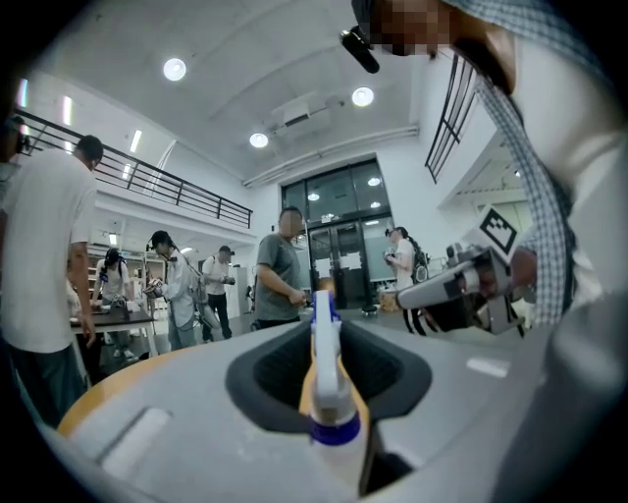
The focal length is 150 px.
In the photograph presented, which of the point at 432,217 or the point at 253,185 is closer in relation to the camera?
the point at 432,217

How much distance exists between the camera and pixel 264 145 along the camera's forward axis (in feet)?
11.198

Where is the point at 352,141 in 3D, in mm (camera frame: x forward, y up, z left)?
(3495, 2993, -1007)

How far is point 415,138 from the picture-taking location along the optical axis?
3.138 metres

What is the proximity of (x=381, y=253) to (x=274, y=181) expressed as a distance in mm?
4064

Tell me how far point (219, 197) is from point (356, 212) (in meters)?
3.879

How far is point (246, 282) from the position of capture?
13.989 ft

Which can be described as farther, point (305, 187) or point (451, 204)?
point (305, 187)

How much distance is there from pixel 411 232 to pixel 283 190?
413.2 centimetres

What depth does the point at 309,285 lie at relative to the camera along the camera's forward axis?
4165 mm

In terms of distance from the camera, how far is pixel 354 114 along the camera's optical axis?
3041mm

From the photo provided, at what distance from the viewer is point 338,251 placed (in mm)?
4028

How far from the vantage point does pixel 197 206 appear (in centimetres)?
298.5

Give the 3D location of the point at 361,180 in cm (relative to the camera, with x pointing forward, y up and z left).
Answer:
(397.7, 204.0, -131.8)

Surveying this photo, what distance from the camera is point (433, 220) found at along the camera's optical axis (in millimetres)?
2961

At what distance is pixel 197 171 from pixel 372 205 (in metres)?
4.810

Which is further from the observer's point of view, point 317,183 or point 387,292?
point 317,183

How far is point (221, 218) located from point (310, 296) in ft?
10.782

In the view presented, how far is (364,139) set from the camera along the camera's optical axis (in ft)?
11.241

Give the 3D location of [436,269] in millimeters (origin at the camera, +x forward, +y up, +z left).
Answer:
(2869, -451, -2776)

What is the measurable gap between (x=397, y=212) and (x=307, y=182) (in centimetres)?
294.7
